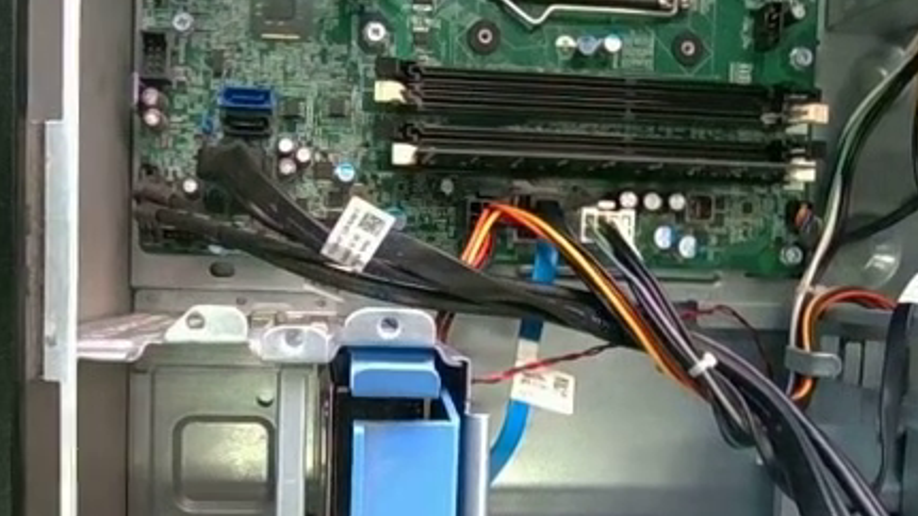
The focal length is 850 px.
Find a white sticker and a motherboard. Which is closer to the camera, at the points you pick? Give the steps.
White sticker: at (363, 224), depth ≈ 22.6 cm
Motherboard: at (454, 7), depth ≈ 29.6 cm
Comparison: 22.6 < 29.6
Closer: white sticker
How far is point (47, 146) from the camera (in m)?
0.143
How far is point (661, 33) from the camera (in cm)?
30.3
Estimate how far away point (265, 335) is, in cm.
15.8
